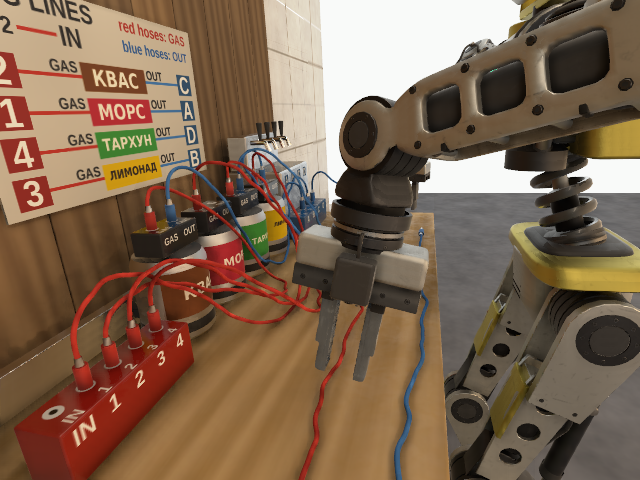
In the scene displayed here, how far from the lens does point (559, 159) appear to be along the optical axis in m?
0.610

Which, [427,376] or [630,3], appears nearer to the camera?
[630,3]

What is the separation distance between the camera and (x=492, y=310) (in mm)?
870

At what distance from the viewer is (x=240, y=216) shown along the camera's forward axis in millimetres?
859

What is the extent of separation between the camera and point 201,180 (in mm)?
1069

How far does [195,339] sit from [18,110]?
43.9cm

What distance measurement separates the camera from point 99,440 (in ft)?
1.381

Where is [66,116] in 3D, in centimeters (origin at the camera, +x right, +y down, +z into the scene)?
(-42.7, -20.8, 65.7)

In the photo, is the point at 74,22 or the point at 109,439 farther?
the point at 74,22

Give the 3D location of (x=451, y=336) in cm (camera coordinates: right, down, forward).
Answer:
(69.1, 50.7, 205.0)

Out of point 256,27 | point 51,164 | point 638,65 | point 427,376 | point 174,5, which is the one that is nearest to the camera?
point 638,65

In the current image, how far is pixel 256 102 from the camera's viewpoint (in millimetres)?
1398

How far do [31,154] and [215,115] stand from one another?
59.3 cm

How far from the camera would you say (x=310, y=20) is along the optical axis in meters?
2.039

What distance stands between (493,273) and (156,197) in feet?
8.224

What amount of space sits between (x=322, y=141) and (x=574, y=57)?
7.230 ft

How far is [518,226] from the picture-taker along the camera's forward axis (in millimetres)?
776

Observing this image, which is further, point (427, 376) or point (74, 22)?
point (74, 22)

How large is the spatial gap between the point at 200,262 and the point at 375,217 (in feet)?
1.013

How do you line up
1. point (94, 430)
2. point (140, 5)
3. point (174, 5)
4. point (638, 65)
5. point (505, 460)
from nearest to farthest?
point (638, 65)
point (94, 430)
point (505, 460)
point (140, 5)
point (174, 5)

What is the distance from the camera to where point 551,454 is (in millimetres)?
678

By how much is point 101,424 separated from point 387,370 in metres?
0.358

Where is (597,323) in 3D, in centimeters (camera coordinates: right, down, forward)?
(38.7, 11.7, 54.5)
